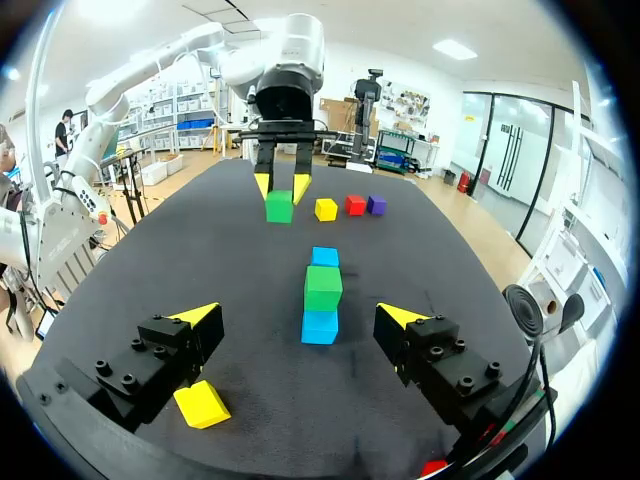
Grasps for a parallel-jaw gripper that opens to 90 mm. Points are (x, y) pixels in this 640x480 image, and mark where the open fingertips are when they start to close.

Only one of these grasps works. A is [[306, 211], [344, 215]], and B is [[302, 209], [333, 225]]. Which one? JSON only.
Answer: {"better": "A", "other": "slips"}

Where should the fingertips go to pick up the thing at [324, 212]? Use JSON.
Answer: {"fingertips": [[311, 213], [339, 213]]}

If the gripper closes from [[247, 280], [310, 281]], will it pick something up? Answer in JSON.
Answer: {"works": false, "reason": "finger_hits_object"}

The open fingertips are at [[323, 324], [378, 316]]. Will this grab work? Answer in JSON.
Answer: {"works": false, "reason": "slips"}

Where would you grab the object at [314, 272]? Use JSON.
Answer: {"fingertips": [[292, 306], [347, 309]]}

